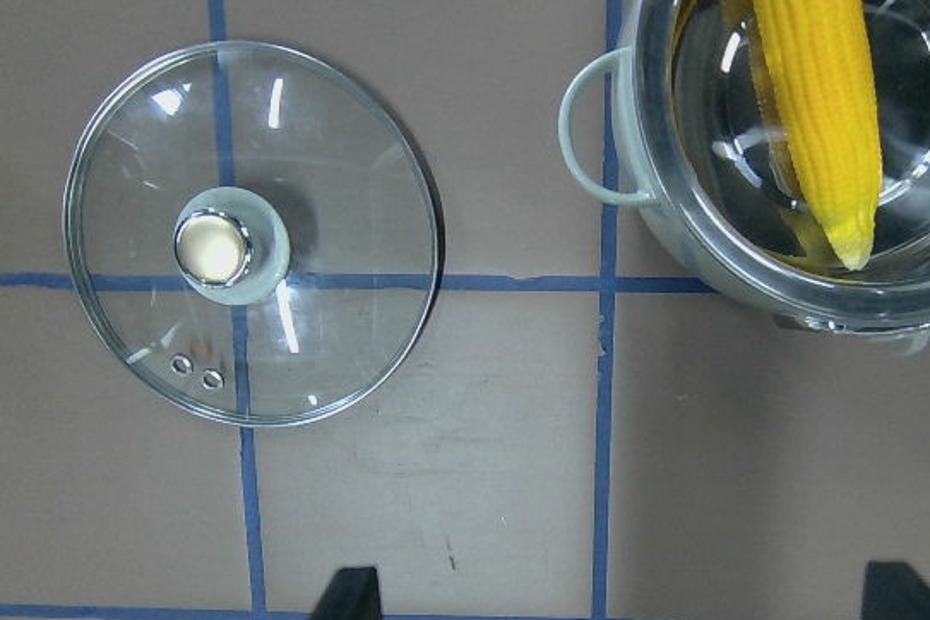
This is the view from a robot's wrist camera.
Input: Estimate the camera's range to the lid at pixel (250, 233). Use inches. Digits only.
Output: 18.2
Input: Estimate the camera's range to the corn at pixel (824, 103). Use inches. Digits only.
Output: 15.7
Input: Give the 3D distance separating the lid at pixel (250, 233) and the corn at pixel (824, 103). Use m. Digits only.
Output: 0.321
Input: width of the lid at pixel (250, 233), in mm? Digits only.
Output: 239
